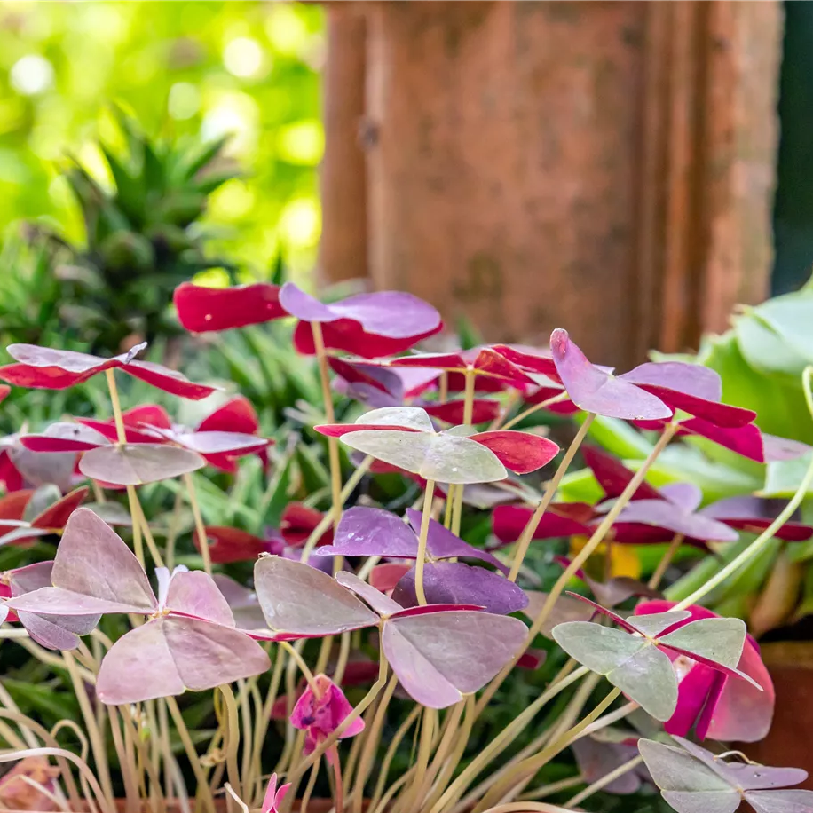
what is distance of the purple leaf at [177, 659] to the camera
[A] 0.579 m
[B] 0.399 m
[A] 0.579 m
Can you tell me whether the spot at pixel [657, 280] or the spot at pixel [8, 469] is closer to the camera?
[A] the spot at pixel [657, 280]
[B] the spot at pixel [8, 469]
[B] the spot at pixel [8, 469]
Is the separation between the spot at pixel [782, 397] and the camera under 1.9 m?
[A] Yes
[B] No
[A] Yes
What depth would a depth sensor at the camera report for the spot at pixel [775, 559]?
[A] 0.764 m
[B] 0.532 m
[A] 0.764 m
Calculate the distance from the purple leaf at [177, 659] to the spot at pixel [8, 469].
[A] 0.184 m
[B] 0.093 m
[A] 0.184 m
